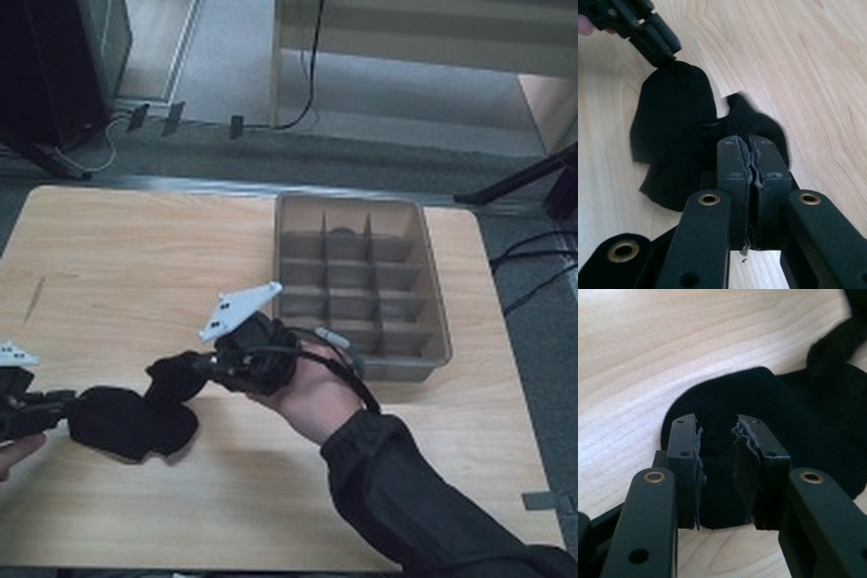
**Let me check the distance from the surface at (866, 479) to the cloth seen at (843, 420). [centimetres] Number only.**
3.9

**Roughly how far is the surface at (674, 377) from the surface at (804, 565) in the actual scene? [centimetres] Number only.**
11.9

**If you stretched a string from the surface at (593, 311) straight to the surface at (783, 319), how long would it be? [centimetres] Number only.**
13.2

